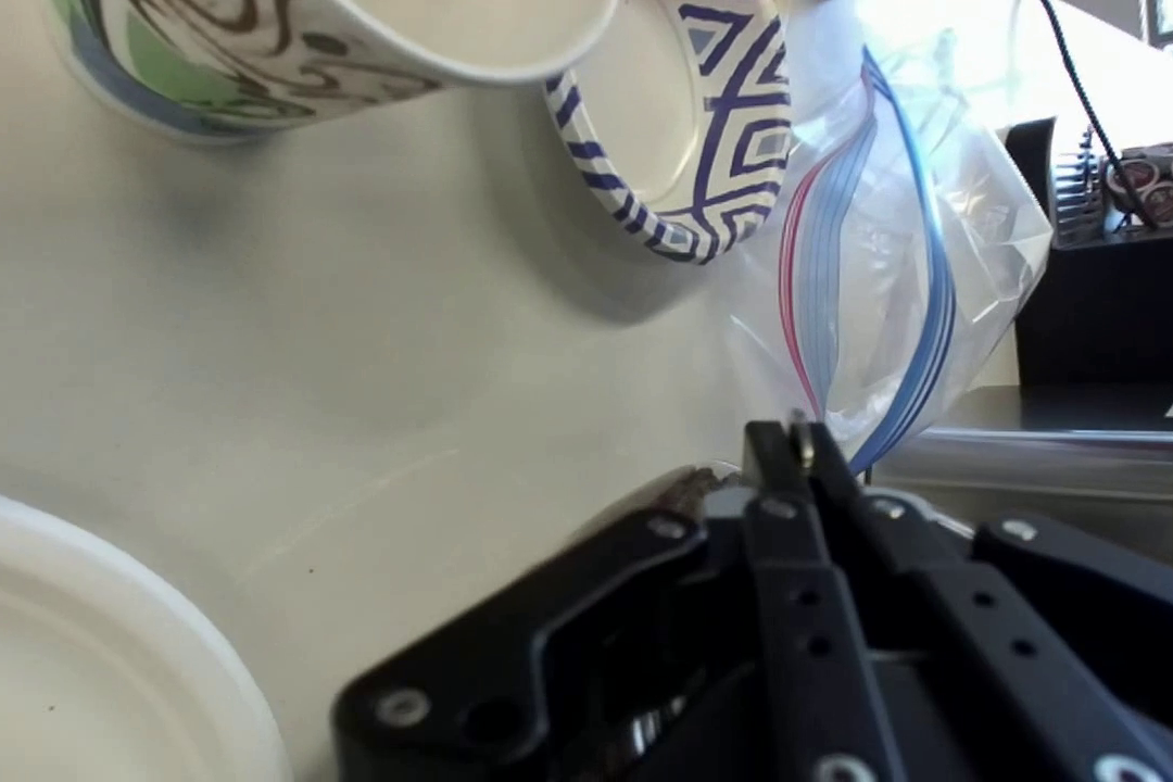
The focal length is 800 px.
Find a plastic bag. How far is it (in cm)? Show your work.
Pixel: (896, 253)
Edges: (789, 159), (1000, 337)
Size in pixels = √((1000 - 789)² + (337 - 159)²) = 276 px
Physical size ≈ 12.6 cm
Distance from the camera = focal length · physical size / size in pixels = 800 · 12.6 / 276 = 36.5 cm
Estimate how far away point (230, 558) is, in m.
0.21
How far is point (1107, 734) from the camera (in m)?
0.07
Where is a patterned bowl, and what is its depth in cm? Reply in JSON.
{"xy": [669, 104], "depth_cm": 35.2}
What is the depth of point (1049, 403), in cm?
54.4
